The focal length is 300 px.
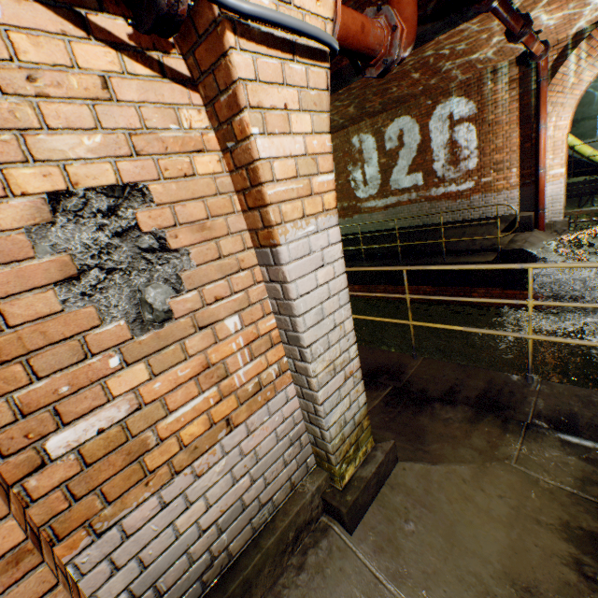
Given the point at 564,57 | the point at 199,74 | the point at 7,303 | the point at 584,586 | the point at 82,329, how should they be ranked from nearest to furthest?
1. the point at 7,303
2. the point at 82,329
3. the point at 199,74
4. the point at 584,586
5. the point at 564,57

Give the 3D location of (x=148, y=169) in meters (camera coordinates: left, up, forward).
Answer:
(0.59, 0.50, 1.16)

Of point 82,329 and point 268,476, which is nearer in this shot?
point 82,329

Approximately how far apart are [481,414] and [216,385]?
2621 mm

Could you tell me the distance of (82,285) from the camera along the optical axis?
103 centimetres

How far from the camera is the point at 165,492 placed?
4.19ft

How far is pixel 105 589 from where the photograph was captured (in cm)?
113

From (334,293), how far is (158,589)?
1561 mm

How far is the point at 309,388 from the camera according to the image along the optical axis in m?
1.70

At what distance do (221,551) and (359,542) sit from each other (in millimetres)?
823

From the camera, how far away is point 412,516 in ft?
6.37

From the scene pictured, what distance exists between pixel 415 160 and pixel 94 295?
10721mm

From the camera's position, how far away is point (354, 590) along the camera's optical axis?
5.31 ft

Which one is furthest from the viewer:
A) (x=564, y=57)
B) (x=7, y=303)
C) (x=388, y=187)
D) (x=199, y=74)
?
(x=388, y=187)

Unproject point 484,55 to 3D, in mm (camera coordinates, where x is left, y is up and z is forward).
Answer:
(-4427, 5810, 7137)

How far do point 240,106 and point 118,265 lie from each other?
78 centimetres

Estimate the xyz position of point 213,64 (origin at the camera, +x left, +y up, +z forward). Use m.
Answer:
(0.33, 0.92, 1.17)

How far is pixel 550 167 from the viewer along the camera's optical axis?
7664mm

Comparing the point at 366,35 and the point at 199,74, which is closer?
the point at 199,74

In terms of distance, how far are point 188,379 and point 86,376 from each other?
15.1 inches

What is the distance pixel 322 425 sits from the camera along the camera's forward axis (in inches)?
69.2

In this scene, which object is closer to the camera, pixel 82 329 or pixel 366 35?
pixel 82 329

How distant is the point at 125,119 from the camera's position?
1.10 meters
